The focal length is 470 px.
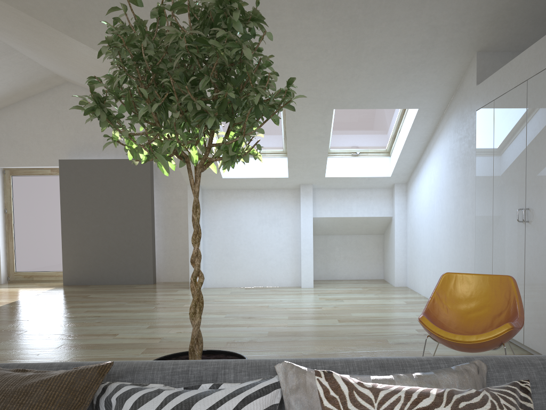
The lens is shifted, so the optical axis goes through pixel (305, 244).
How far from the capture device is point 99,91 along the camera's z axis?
8215mm

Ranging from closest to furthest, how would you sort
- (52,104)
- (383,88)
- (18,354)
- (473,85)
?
(18,354) → (473,85) → (383,88) → (52,104)

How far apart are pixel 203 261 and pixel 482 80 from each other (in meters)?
5.12

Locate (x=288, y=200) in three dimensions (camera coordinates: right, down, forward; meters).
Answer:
(-0.30, -0.73, 7.97)

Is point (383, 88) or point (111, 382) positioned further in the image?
point (383, 88)

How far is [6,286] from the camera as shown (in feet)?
27.5

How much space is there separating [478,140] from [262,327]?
297 centimetres

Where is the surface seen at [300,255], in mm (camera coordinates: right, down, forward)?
(-90, 188, 8020)

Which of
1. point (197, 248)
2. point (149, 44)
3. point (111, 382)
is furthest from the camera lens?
point (197, 248)

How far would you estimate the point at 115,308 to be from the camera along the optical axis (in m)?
6.16

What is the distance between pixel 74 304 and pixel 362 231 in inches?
192

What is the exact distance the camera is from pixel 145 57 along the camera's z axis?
5.16ft

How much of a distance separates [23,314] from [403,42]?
5.42 meters

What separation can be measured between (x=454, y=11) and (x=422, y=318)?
2985mm

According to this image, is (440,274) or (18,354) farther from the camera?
(440,274)

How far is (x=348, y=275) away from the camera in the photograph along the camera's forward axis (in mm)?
8904

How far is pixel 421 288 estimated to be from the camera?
7.05 m

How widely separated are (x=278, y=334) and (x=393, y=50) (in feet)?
10.2

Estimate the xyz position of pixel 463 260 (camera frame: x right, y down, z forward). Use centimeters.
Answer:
(178, 19, 536)

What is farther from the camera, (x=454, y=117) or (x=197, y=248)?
(x=454, y=117)

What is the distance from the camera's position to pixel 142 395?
4.27ft

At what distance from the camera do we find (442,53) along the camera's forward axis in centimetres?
492

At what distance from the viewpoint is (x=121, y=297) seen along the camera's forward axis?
7.06 meters
